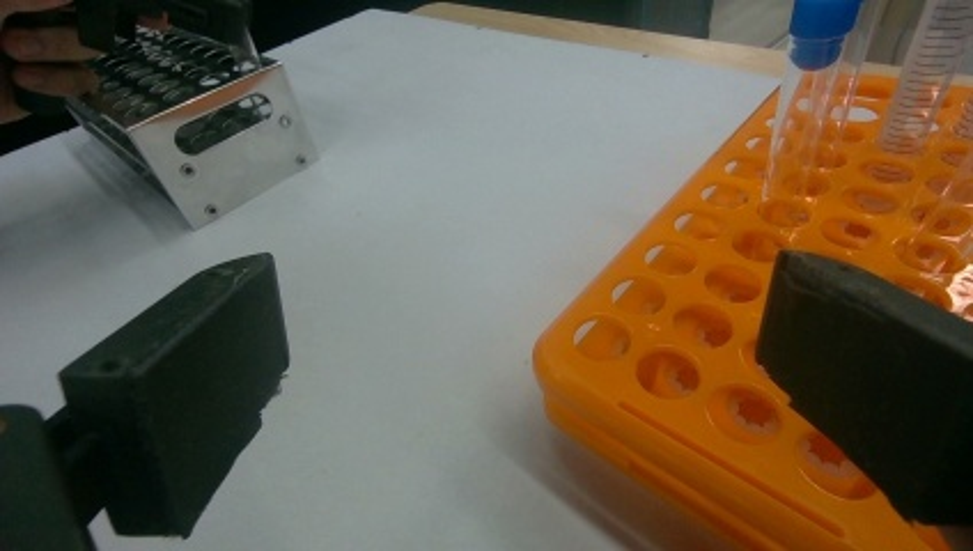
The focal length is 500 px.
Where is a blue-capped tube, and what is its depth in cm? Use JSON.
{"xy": [806, 109], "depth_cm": 15.6}
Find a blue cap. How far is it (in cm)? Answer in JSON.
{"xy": [824, 28], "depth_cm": 13.5}
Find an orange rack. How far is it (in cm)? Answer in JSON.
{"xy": [659, 391], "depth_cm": 14.9}
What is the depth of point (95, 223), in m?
0.35
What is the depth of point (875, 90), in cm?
24.6
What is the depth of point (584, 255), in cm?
25.7
